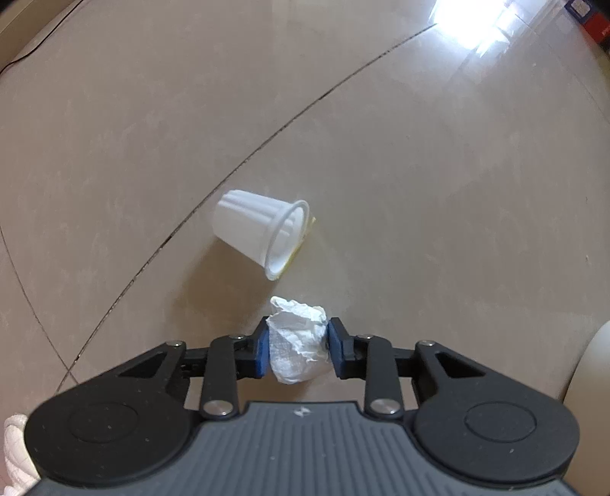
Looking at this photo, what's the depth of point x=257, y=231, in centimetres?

approx. 14.4 centimetres

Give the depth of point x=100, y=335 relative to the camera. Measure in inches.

approx. 7.3 inches

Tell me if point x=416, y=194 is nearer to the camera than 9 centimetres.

no

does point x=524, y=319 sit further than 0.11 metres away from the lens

yes

